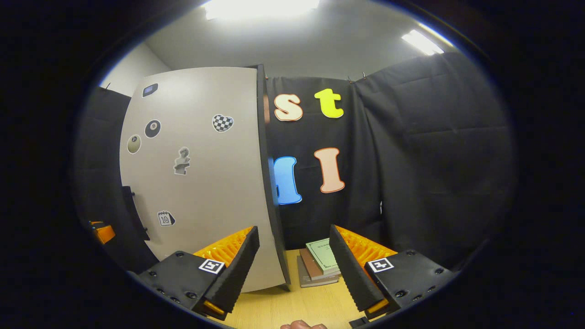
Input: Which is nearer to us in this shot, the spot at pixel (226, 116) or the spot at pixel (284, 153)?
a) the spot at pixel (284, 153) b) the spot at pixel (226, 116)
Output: b)
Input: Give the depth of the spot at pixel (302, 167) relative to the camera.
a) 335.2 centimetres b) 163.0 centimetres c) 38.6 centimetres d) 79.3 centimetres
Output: d)
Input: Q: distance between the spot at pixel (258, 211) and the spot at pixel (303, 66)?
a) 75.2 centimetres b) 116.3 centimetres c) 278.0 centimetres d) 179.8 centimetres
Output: b)
